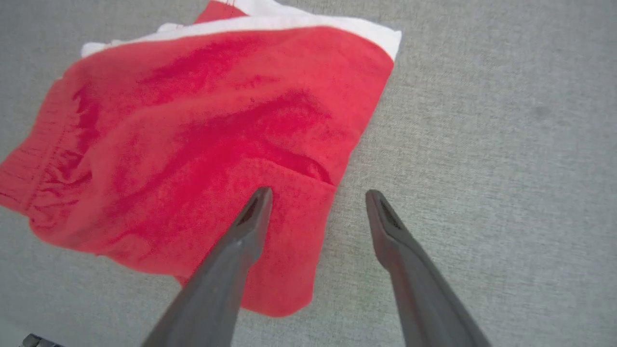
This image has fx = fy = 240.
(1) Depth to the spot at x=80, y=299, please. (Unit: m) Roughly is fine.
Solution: 0.16 m
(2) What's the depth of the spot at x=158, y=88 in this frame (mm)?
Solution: 136 mm
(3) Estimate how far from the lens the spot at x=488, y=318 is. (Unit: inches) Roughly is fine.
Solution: 5 in
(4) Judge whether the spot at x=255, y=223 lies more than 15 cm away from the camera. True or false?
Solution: false
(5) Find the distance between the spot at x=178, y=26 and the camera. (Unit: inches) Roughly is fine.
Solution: 6 in
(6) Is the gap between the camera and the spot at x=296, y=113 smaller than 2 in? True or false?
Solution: false
